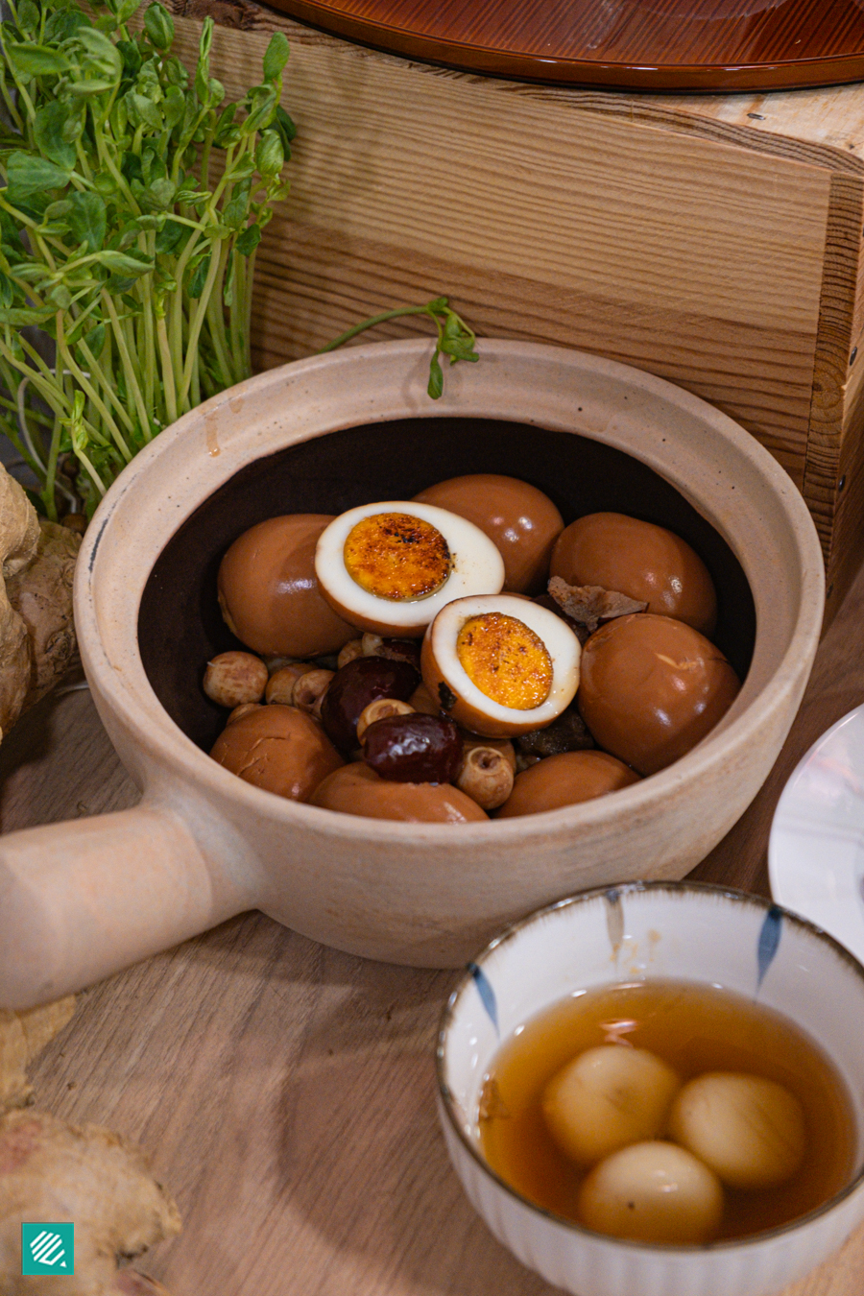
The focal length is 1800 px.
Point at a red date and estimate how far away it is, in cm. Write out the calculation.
Location: (414, 748)
Edge pixels: (363, 744), (462, 754)
Size in pixels = √((462 − 363)² + (754 − 744)²) = 100 px
True size ≈ 2.7 cm
Depth = focal length × true size ÷ size in pixels = 1800 × 2.7 ÷ 100 = 48.6 cm
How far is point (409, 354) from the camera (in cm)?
57.0
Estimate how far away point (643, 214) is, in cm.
52.9
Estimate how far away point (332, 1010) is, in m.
0.506
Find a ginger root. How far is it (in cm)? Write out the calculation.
Location: (48, 608)
Edge pixels: (28, 709), (53, 522)
Size in pixels = √((53 − 28)² + (709 − 522)²) = 189 px
True size ≈ 6.0 cm
Depth = focal length × true size ÷ size in pixels = 1800 × 6.0 ÷ 189 = 57.1 cm
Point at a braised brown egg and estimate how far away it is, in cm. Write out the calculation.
Location: (403, 565)
Edge pixels: (315, 570), (501, 559)
Size in pixels = √((501 − 315)² + (570 − 559)²) = 186 px
True size ≈ 5.6 cm
Depth = focal length × true size ÷ size in pixels = 1800 × 5.6 ÷ 186 = 54.2 cm
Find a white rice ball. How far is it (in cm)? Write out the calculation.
Location: (653, 1196)
Edge pixels: (579, 1189), (722, 1202)
Size in pixels = √((722 − 579)² + (1202 − 1189)²) = 144 px
True size ≈ 3.4 cm
Depth = focal length × true size ÷ size in pixels = 1800 × 3.4 ÷ 144 = 42.5 cm
